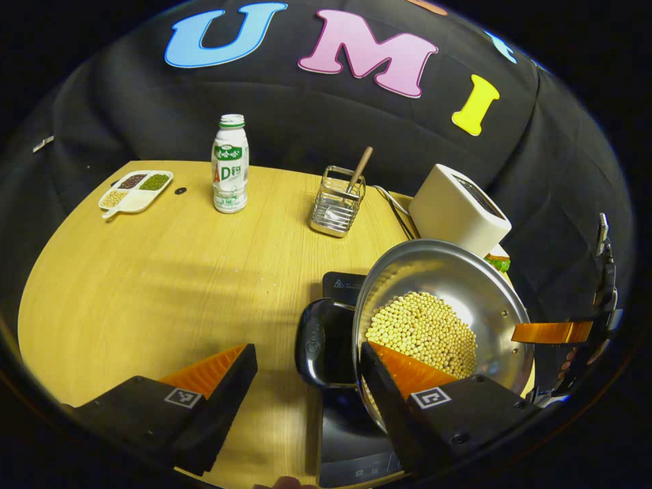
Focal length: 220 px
The z-distance from the camera to the pot @ x=442, y=312 is 231 millimetres.
Measured point to point, the pot @ x=442, y=312 and the bottle @ x=230, y=166 are 388 millimetres apart.
From where the picture was taken, the bottle @ x=230, y=166 is about 303 millimetres away.
The straight-line distance between the wooden table @ x=157, y=298 and the divided tray @ x=136, y=190 is 309 millimetres.
Along the camera's viewing axis, the divided tray @ x=136, y=190 is 330 millimetres out.
The scene depth at the wooden table @ x=157, y=298 is 224 millimetres.
Pixel x=420, y=336 sits 200 millimetres from the camera.
